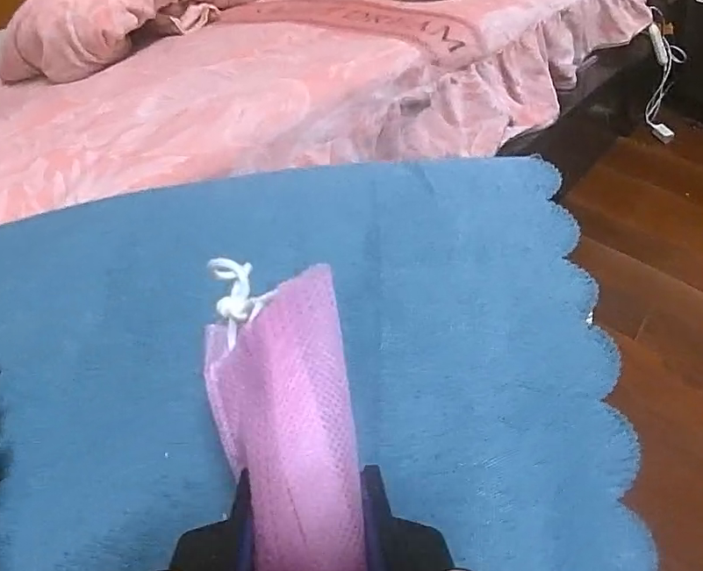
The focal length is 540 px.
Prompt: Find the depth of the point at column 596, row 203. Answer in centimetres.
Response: 105.9 centimetres

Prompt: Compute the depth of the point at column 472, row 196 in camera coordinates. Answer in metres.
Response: 0.239 metres

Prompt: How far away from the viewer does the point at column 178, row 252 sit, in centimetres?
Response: 23.8 centimetres

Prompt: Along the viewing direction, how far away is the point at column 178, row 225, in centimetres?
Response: 25.3 centimetres

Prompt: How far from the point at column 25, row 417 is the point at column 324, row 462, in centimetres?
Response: 14.4 centimetres

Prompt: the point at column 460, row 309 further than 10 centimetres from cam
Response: yes

